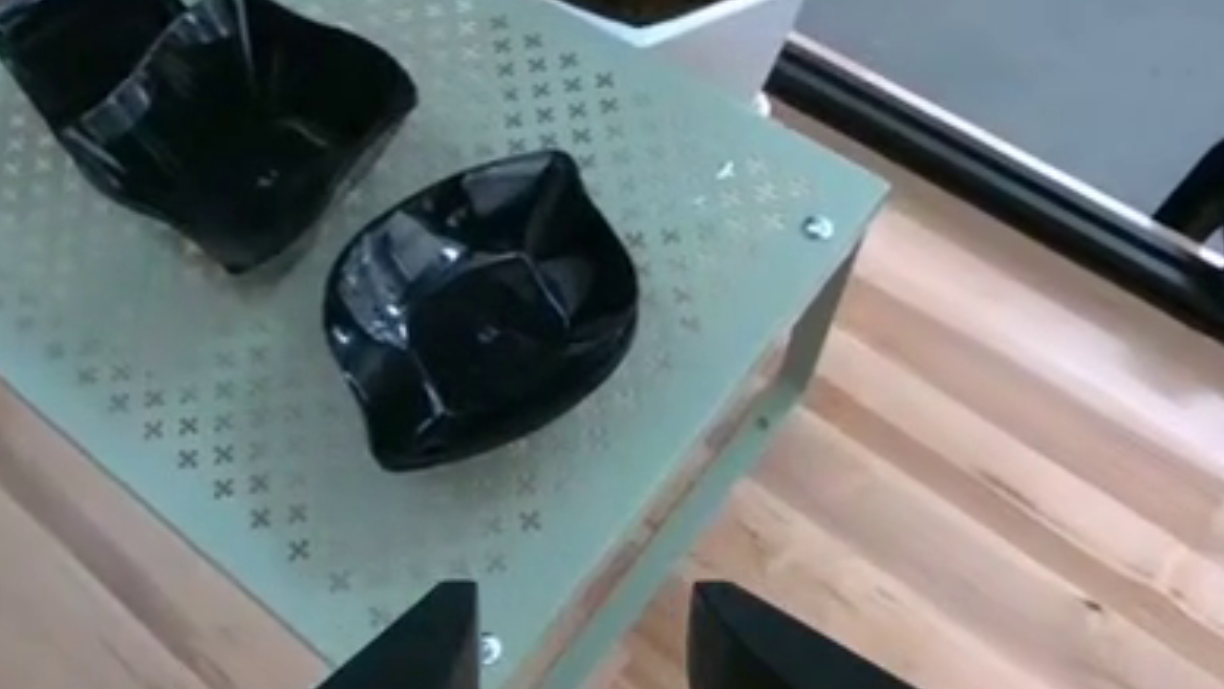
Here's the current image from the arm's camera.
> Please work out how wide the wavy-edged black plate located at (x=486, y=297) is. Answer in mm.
89 millimetres.
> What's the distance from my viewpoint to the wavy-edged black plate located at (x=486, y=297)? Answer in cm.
29.7 centimetres.
